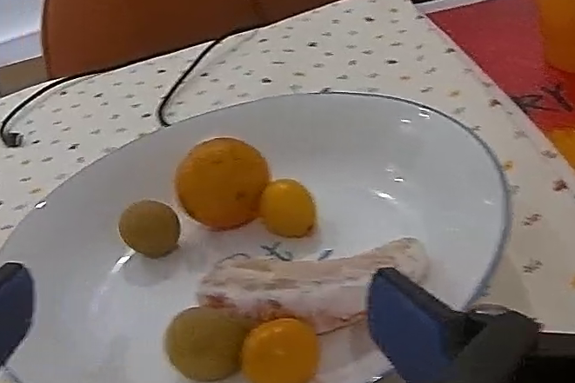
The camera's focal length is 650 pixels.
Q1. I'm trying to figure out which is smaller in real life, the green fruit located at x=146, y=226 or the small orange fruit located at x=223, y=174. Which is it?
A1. The green fruit

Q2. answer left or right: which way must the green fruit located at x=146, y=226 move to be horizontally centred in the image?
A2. Right

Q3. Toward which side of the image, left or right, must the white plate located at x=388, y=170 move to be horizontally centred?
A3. Left

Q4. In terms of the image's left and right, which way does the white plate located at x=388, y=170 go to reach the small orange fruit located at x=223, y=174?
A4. Left

